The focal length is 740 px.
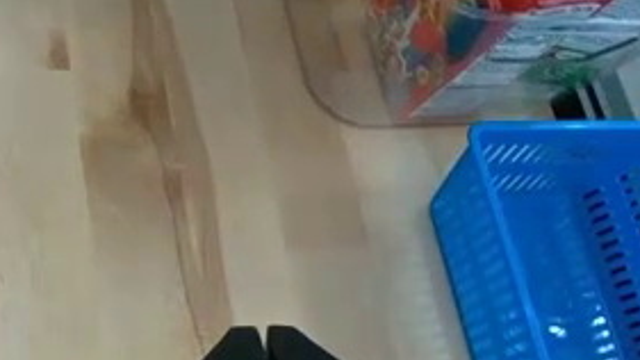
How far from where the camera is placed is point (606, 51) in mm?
388

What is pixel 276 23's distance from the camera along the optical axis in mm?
398

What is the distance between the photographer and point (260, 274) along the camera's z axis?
331mm

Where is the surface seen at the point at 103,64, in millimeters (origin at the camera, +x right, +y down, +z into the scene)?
(-102, -54, 343)

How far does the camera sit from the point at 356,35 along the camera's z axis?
16.51 inches

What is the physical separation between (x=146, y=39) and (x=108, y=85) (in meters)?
0.034

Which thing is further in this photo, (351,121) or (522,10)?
(351,121)

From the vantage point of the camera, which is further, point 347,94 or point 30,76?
point 347,94

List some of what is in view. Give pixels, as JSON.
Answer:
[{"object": "clear bin", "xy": [338, 74]}]

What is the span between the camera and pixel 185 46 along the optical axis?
36.8 cm

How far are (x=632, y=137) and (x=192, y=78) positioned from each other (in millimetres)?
212

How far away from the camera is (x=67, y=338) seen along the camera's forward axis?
0.282 m

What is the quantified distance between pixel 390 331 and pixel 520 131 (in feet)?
0.356

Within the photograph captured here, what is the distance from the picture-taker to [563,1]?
32.2 centimetres

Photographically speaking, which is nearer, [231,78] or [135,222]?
[135,222]

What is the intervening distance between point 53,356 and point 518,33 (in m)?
0.236

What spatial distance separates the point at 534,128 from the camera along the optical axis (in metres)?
0.359

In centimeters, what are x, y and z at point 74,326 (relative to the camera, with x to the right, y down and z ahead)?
(-9.9, 5.9, 28.5)
